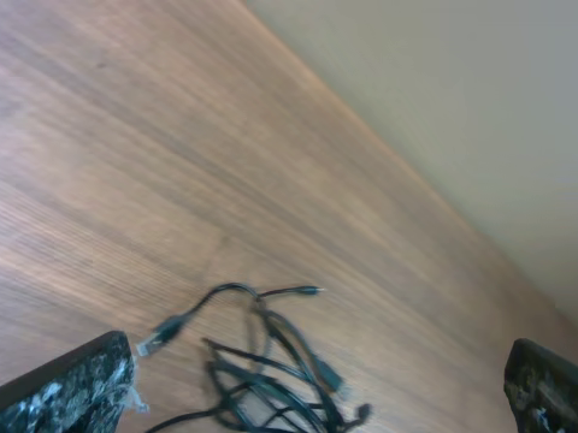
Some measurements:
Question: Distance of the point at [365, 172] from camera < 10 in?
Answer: No

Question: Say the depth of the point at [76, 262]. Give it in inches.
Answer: ~10.2 in

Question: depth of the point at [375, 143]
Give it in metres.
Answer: ~0.551 m

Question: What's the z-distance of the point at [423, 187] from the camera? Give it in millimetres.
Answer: ~598 mm

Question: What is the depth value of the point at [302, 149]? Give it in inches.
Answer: ~17.4 in

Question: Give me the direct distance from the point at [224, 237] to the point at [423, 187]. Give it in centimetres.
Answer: ~37.8 cm

